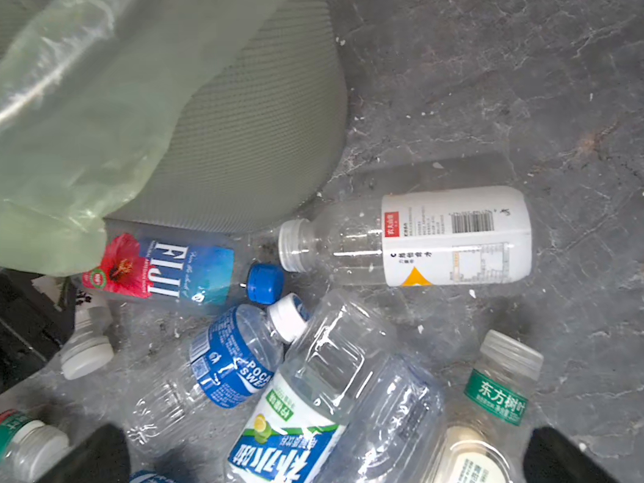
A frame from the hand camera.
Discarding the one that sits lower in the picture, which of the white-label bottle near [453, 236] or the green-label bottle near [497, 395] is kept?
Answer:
The white-label bottle
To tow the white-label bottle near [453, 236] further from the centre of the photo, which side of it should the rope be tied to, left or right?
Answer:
Right
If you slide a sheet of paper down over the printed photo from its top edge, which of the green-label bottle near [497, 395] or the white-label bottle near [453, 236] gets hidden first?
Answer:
The white-label bottle
